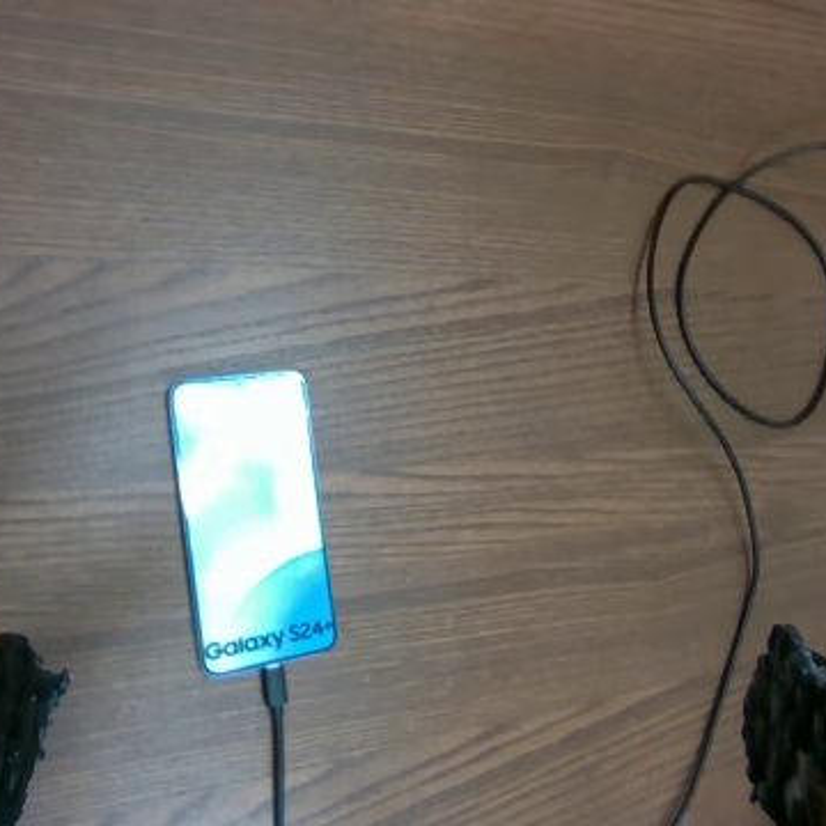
Query: To pick up the phone at [239, 414], how wide is it across? Reply in plain English.
Result: I'd say 7.3 cm.
Query: What's the camera depth reading for the phone at [239, 414]? Reply in plain English.
Result: The phone at [239, 414] sits about 40.9 cm away.
Query: Determine the length of the phone at [239, 414]. Reply in plain English.
Result: 15.7 cm, roughly.
